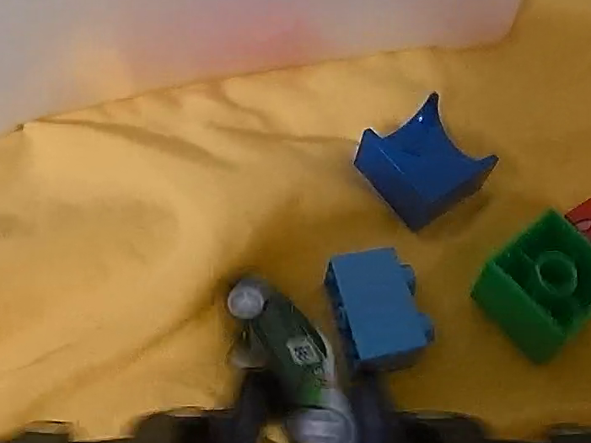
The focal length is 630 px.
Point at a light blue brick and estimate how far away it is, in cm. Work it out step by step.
Pixel: (377, 312)
Edges: (363, 251), (396, 369)
Size in pixels = sqrt((396 - 363)^2 + (369 - 251)^2) = 123 px
Real size: about 3.4 cm
Distance = focal length * real size / size in pixels = 630 * 3.4 / 123 = 17.4 cm
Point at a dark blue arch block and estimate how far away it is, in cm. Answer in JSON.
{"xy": [423, 173], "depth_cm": 18.9}
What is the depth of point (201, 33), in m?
0.20
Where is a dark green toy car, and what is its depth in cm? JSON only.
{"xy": [297, 354], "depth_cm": 14.3}
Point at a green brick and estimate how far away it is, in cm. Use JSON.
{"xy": [545, 286], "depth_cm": 16.4}
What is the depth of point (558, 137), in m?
0.22
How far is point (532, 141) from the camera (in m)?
0.22
